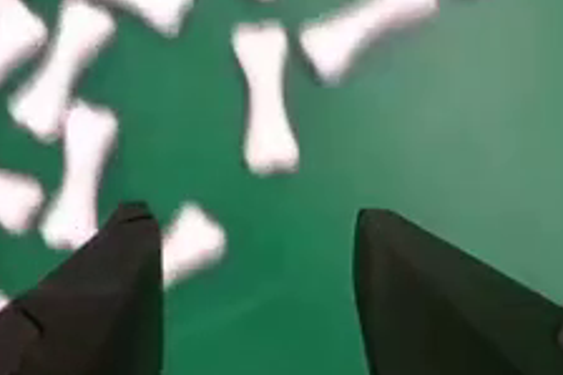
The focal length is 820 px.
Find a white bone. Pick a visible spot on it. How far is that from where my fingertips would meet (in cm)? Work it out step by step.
Where the fingertips would meet: at (259, 240), depth ≈ 10.9 cm
White bone: at (187, 245), depth ≈ 14.6 cm
Forward = object depth − fingertip depth = 14.6 − 10.9 = 3.7 cm
Right of the fingertips ≈ -0.9 cm
Down from the fingertips ≈ 0.7 cm
Straight-line distance = √(forward² + right² + down²) = √(3.7² + (-0.9)² + 0.7²) = 3.9 cm
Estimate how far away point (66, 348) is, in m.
0.067
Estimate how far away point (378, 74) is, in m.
0.149
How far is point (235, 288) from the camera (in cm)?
14.8
